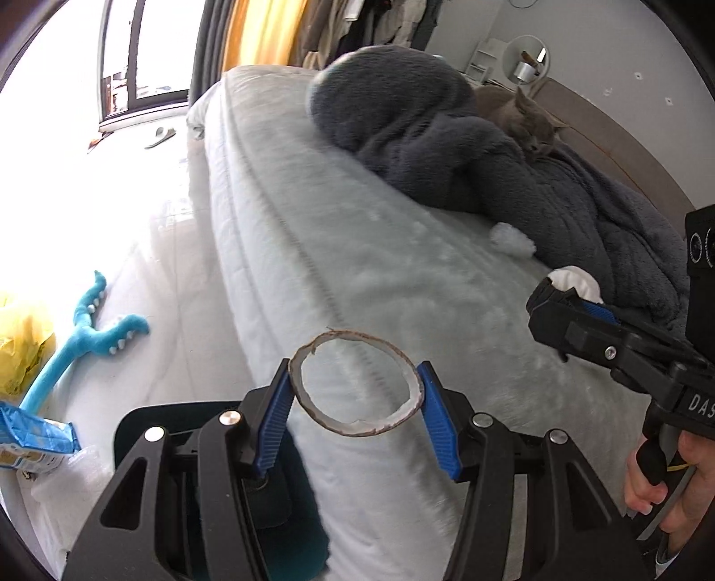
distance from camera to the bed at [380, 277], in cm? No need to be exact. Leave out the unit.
20
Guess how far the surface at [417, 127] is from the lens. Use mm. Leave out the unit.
253
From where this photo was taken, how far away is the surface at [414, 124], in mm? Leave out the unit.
255
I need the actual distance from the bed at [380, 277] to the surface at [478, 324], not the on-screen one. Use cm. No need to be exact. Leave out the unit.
8
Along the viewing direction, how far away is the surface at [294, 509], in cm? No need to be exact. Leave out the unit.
37
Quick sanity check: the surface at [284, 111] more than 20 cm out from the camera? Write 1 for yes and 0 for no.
1
